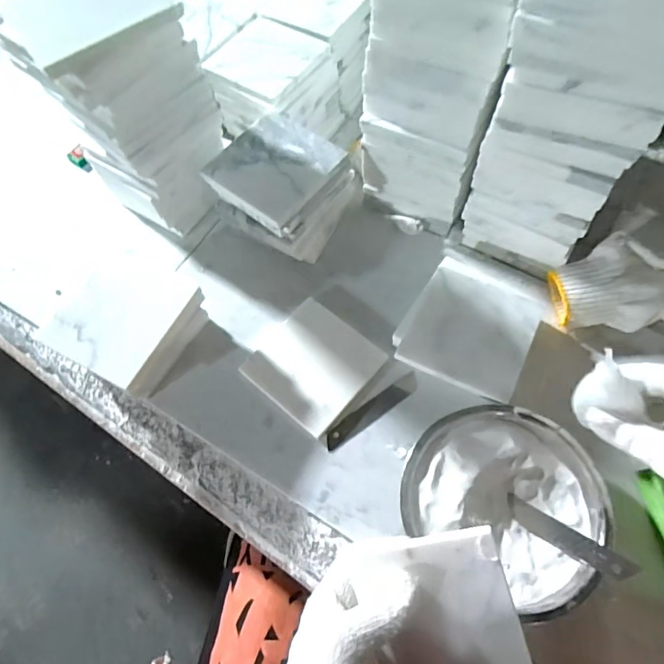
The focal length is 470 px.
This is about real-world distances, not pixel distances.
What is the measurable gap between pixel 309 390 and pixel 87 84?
29.3 cm

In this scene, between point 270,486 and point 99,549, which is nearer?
point 270,486

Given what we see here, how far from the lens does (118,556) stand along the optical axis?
1.106 metres

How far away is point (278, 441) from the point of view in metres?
0.422

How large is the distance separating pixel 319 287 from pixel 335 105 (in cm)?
23.3

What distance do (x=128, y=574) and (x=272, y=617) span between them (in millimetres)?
825

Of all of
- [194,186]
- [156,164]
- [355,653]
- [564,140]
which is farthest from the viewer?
[194,186]

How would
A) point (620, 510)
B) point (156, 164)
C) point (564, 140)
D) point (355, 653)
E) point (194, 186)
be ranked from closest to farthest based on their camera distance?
point (355, 653), point (564, 140), point (620, 510), point (156, 164), point (194, 186)

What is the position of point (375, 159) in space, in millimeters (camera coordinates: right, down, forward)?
(41, -166, 454)

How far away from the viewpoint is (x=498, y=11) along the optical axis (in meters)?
0.293

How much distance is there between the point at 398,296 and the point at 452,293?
61 millimetres

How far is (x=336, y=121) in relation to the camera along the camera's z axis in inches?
22.46

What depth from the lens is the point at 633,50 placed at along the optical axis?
0.864 ft

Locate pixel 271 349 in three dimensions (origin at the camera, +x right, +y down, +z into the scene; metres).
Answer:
(-0.058, 0.017, 0.452)

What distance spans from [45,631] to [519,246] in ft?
4.093

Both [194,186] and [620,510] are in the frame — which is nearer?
[620,510]

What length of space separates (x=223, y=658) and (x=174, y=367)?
270 millimetres

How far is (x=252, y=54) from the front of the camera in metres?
0.498

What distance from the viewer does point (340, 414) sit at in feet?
1.402

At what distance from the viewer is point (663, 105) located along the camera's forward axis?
0.278m

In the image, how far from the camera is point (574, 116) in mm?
314

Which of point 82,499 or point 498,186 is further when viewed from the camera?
point 82,499

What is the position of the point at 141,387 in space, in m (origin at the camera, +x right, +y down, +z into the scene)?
(-0.166, 0.049, 0.410)
